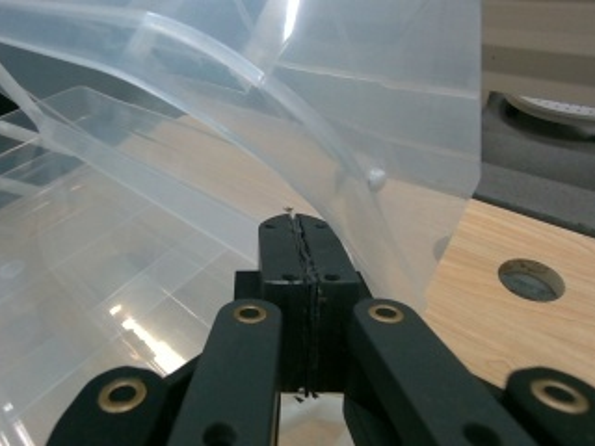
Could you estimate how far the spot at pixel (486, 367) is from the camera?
around 30.7 cm

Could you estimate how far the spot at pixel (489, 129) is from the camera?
around 175.0 cm

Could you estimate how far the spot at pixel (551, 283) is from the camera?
around 36.6 cm

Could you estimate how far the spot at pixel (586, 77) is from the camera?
around 114.7 cm

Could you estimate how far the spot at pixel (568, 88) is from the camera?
around 118.3 cm

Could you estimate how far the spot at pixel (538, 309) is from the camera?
around 34.5 cm

